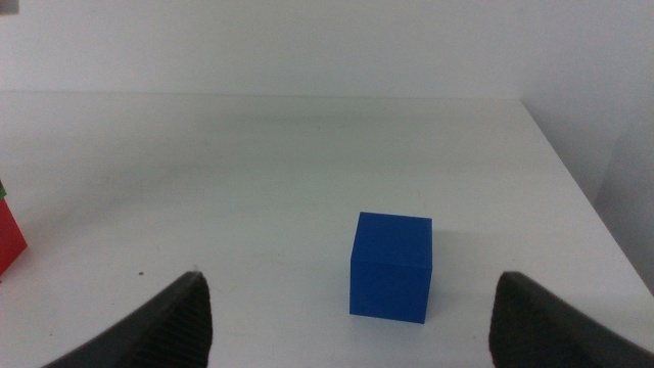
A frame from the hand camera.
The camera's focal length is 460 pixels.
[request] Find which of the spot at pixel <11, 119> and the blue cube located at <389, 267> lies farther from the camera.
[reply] The spot at pixel <11, 119>
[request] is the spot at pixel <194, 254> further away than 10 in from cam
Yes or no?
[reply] Yes
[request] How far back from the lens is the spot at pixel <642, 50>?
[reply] Approximately 22.6 in
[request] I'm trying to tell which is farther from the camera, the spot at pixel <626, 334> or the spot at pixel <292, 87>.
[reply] The spot at pixel <292, 87>
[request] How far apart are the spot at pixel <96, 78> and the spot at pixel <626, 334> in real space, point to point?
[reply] Approximately 26.2 in
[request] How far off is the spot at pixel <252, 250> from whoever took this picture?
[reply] Approximately 14.5 in
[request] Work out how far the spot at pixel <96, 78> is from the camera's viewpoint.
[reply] Approximately 25.4 in
